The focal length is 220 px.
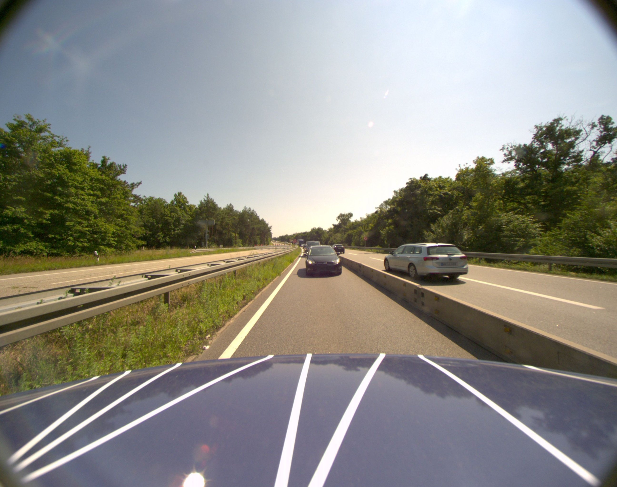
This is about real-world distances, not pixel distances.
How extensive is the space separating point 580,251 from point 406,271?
1088cm

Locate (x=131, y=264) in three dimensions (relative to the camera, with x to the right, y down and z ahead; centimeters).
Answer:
(-1373, 144, 1667)

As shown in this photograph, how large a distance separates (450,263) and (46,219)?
28.0 m

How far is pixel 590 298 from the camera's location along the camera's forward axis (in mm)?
5878

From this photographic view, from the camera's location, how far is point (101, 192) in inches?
834

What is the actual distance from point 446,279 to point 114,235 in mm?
30685

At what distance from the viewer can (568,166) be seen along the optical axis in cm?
2483

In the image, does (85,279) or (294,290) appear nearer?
(294,290)

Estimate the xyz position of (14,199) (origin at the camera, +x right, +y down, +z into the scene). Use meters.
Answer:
(-23.67, -3.73, 17.37)

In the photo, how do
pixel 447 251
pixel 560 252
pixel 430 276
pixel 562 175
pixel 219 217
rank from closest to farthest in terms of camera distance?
pixel 447 251
pixel 430 276
pixel 560 252
pixel 562 175
pixel 219 217

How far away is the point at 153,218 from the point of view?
176 feet

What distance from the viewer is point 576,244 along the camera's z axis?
12079 mm

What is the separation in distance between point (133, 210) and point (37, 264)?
1302 centimetres

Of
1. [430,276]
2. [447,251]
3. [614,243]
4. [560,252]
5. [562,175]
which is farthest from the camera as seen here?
[562,175]

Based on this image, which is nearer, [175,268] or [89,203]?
[175,268]

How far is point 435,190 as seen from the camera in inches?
1279

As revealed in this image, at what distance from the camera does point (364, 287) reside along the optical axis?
318 inches

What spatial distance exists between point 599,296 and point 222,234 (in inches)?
2938

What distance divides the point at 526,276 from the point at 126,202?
34.0 meters

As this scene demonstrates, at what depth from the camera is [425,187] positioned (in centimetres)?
2883

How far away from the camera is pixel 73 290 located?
6673 millimetres

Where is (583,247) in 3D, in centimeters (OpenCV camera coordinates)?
(1486, 11, 1175)
